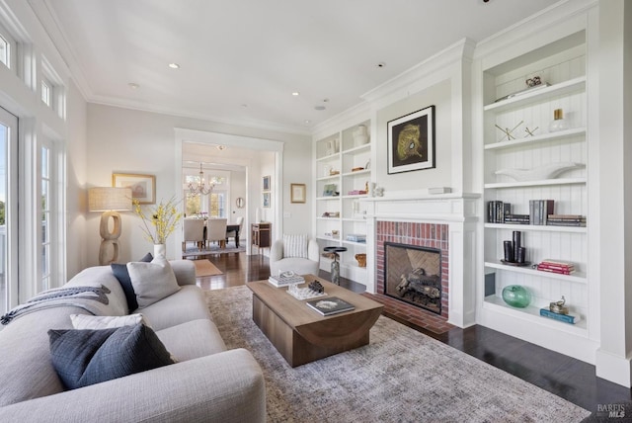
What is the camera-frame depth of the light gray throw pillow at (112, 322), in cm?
130.4
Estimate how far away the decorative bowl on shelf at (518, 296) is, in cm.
287.3
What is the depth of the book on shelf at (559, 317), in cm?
254.3
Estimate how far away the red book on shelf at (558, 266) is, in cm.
252.9
